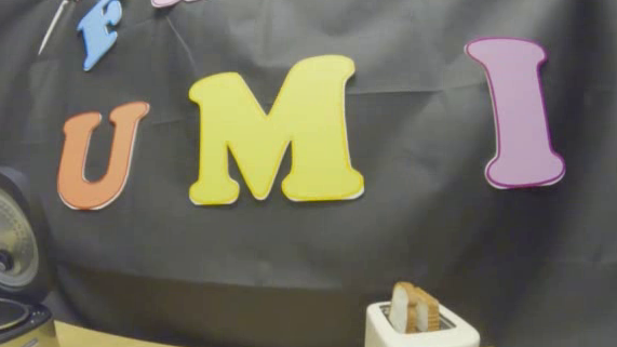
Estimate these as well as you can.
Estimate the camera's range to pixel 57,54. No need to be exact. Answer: Estimated at 37in.
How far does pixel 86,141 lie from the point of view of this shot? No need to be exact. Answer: The depth is 32in.
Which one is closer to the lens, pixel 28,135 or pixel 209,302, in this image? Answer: Pixel 209,302, it seems.
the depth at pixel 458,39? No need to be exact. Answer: Estimated at 24in.
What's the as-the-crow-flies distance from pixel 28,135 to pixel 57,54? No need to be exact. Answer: About 13in.
